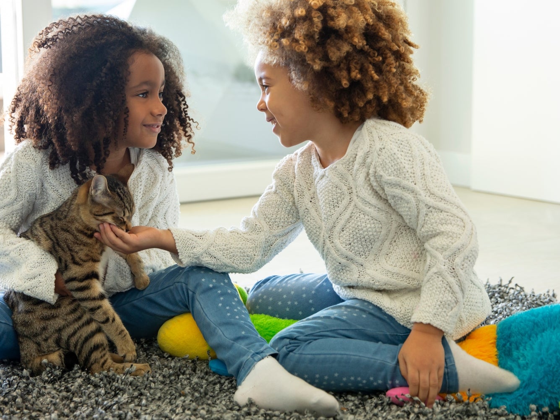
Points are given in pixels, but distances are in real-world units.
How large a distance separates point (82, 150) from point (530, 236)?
1.91 meters

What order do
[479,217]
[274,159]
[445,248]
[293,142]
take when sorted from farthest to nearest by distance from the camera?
1. [274,159]
2. [479,217]
3. [293,142]
4. [445,248]

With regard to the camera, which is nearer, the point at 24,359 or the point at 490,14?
the point at 24,359

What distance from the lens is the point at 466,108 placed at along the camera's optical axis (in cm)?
410

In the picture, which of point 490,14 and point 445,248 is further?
point 490,14

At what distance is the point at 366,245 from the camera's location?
1.47 m

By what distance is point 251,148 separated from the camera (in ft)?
12.8

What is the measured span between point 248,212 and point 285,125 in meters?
1.85

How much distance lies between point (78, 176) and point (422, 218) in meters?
0.76

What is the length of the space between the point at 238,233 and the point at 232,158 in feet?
7.55

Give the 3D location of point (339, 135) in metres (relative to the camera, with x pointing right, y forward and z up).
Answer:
(0.12, 1.53, 0.16)

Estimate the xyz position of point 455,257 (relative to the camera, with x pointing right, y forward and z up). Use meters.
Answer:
(0.31, 1.32, -0.08)

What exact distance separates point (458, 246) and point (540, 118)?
2.49 m

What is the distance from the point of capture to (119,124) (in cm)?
163

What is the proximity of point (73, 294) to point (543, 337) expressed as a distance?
0.91 m

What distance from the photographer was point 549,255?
2568 mm

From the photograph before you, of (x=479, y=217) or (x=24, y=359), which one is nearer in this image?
(x=24, y=359)

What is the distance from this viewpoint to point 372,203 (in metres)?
1.44

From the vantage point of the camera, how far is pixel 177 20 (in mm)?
3501

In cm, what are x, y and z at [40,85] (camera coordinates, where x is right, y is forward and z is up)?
(-53, 160, 28)

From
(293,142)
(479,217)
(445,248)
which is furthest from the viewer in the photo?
(479,217)

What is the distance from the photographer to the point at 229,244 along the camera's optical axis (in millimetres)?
1568

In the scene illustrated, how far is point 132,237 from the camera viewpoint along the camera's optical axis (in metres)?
1.51
